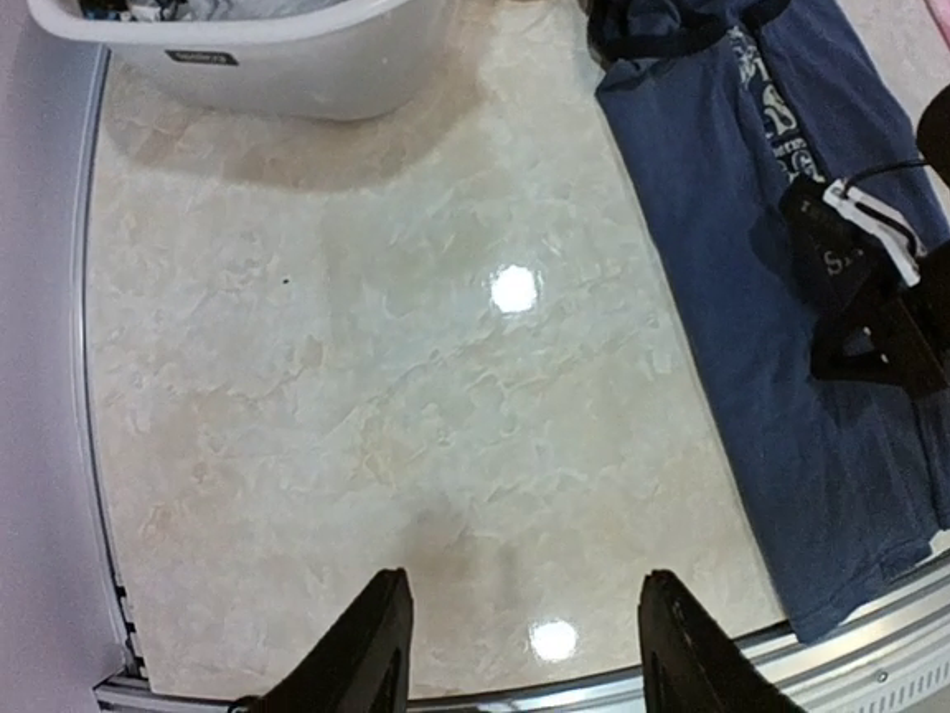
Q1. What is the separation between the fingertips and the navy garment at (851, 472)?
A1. Around 34.7 centimetres, I'd say.

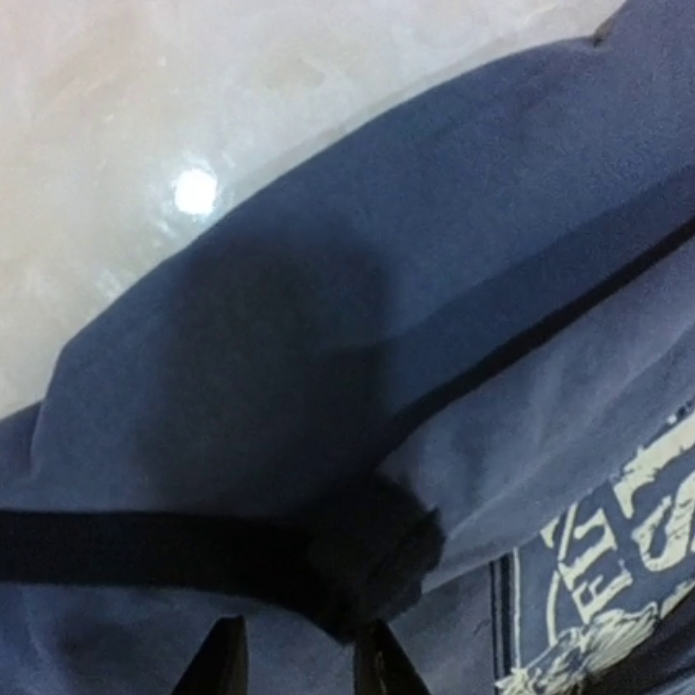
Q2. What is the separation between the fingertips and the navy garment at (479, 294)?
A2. Around 7.8 centimetres, I'd say.

